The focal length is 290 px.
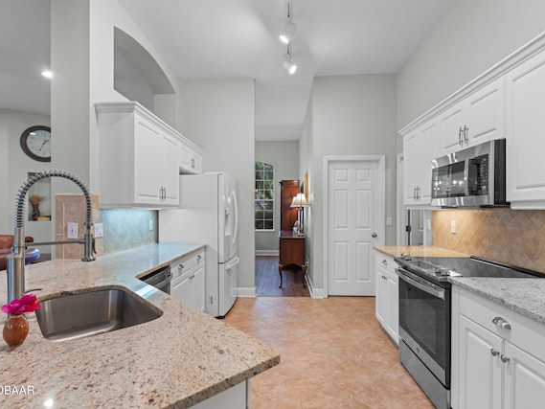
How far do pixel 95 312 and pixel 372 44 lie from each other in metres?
3.92

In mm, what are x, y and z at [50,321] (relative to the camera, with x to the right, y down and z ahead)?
(-1017, 534, 1290)

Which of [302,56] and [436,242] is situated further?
[302,56]

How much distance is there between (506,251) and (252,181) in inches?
120

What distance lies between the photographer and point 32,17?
293 cm

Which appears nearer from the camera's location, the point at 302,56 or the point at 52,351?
the point at 52,351

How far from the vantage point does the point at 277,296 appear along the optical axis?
4.40 m

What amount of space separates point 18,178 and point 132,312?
6.26m

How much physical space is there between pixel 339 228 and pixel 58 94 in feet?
12.1

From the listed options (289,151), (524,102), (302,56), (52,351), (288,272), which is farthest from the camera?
(289,151)

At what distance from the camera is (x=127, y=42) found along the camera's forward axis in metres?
3.09

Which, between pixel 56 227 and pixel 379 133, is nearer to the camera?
pixel 56 227

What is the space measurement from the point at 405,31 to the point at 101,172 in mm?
3555

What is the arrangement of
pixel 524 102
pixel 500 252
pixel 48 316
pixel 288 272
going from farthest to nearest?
pixel 288 272 → pixel 500 252 → pixel 524 102 → pixel 48 316

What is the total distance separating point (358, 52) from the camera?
3.75 m

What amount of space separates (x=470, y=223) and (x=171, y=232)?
3.15 meters

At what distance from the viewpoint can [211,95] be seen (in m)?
4.39

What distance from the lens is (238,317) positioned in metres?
3.54

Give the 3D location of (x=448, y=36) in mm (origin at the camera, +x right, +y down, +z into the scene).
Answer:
(1791, -1709, 3008)

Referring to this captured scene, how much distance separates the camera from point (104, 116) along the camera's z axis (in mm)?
2431

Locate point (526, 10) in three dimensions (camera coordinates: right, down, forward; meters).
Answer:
(1.75, -1.35, 2.06)

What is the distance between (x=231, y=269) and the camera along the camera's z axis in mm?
3832

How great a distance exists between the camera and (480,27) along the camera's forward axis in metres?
2.55
